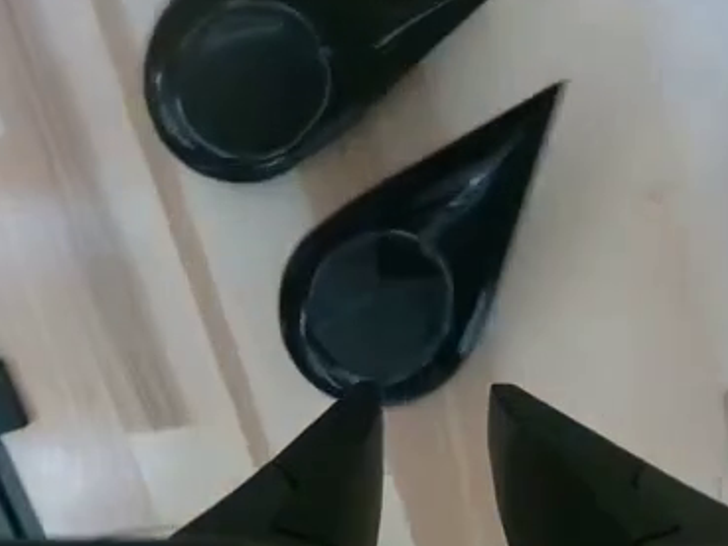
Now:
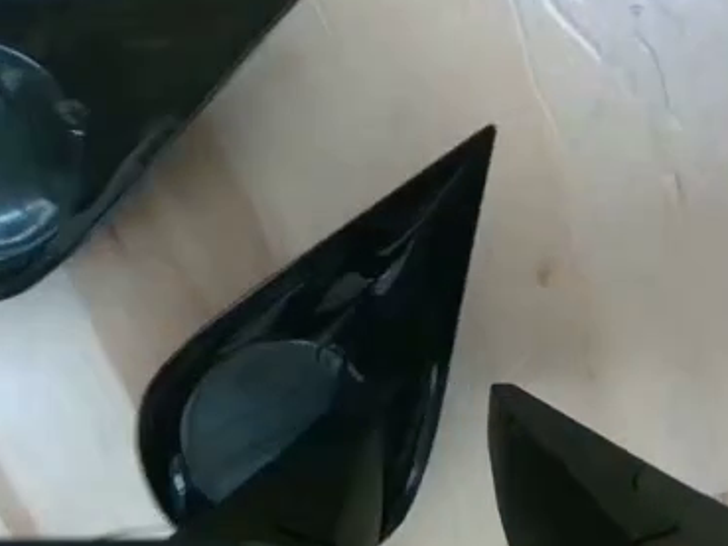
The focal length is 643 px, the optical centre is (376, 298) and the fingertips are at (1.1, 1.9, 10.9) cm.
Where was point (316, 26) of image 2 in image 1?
out of view
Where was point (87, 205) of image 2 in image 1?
[325, 124]
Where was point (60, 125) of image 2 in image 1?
[317, 64]
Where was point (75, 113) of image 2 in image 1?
[327, 56]
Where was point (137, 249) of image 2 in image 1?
[354, 156]
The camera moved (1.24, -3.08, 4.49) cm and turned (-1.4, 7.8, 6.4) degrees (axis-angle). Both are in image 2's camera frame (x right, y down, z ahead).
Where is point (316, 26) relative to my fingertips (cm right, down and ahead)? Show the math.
Match in image 1: out of view, so can't triangulate
Estimated depth ≈ 10.7 cm
Right of the camera = (x - centre x) * depth / focal length = (316 - 376) * 10.7 / 643 = -1.0 cm
Down from the camera = (y - centre y) * depth / focal length = (26 - 298) * 10.7 / 643 = -4.5 cm
From the fingertips = (right, down, depth) - fingertips = (-1.0, -4.5, 10.7) - (1.1, 1.9, 10.9) = (-2.1, -6.4, -0.2) cm
Between the fingers? no
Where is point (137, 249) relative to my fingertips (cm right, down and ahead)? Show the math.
Match in image 1: (354, 156)
Lens distortion: small
Without the rotation = (354, 156) rotated by (1.4, -7.8, -6.4) degrees = (248, 145)
Disparity in x = 248 - 137 = 111 px
Pixels from centre = 248 - 376 = -128 px
Depth = (focal length * move right - pixels from centre * move ahead) / disparity = (643 * 1.24 - (-128) * 4.49) / 111 = (797.32 - (-574.72)) / 111 = 1372.04 / 111 = 12.4 cm
Right of the camera = (x - centre x) * depth / focal length = (137 - 376) * 12.4 / 643 = -4.6 cm
Down from the camera = (y - centre y) * depth / focal length = (249 - 298) * 12.4 / 643 = -0.9 cm
From the fingertips = (right, down, depth) - fingertips = (-4.6, -0.9, 12.4) - (1.1, 1.9, 10.9) = (-5.7, -2.8, 1.5) cm
Between the fingers? no
